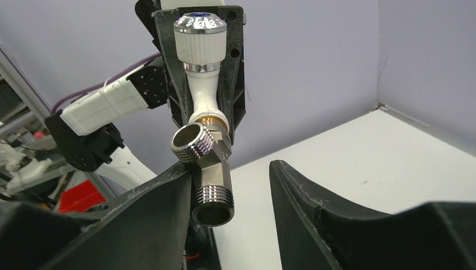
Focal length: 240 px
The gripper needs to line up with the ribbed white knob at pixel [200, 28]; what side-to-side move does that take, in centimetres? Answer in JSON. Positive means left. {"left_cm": 2}
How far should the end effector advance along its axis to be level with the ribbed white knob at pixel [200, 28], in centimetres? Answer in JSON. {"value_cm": 8}
